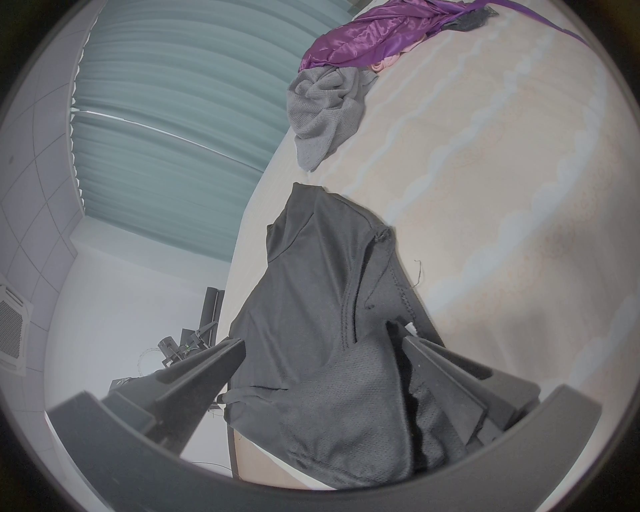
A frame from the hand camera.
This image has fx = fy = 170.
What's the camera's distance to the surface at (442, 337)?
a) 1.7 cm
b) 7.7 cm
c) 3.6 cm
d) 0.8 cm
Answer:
b
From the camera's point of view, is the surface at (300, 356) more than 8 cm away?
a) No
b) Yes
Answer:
b
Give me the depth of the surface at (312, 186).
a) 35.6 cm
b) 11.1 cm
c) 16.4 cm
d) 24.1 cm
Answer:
d
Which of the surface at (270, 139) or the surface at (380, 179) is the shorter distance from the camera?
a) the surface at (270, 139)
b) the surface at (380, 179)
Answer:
b
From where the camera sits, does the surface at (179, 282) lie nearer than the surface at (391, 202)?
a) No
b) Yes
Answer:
a
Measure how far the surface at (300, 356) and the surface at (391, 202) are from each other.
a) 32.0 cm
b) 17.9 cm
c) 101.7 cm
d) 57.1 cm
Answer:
b
